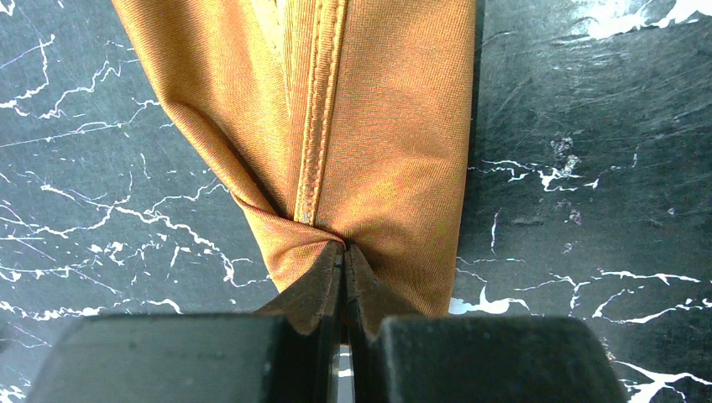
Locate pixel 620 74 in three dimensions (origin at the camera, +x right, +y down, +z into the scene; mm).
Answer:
(75, -36, 100)

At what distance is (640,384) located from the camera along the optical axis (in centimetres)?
13.5

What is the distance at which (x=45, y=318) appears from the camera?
0.29 meters

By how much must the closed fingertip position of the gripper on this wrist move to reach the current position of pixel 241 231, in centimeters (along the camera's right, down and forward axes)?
(-5.0, -0.5, 2.5)

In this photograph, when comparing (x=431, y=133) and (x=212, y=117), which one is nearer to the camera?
(x=431, y=133)

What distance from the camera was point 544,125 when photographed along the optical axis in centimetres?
11.1

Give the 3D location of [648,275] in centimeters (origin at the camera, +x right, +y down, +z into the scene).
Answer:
(9.9, 2.3, 11.8)

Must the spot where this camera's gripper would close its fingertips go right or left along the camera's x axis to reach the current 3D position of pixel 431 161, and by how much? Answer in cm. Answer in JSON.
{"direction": "right", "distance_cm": 3.0}

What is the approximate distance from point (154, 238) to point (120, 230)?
2.5 cm

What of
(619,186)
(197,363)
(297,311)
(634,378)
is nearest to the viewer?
(197,363)

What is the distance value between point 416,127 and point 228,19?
78 mm

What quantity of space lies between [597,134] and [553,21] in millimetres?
35

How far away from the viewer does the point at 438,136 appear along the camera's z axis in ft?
0.39

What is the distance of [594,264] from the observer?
0.403ft

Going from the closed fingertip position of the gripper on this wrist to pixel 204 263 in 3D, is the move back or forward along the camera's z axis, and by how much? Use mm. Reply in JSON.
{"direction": "forward", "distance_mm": 44}

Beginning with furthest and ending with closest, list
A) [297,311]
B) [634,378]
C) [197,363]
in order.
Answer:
1. [634,378]
2. [297,311]
3. [197,363]

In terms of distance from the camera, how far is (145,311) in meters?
0.23

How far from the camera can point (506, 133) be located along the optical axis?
4.57 inches

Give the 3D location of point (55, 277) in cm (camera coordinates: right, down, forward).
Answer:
(-21.1, 5.2, 25.8)

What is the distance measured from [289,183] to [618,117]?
0.361 feet

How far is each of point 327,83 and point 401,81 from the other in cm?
2.5

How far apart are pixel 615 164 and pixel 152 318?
0.13m

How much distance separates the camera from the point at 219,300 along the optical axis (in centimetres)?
20.2

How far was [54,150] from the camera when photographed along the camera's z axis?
0.656ft

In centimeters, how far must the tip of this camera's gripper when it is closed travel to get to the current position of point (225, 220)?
6.4

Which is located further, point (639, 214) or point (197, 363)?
point (639, 214)

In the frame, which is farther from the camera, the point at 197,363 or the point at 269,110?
the point at 269,110
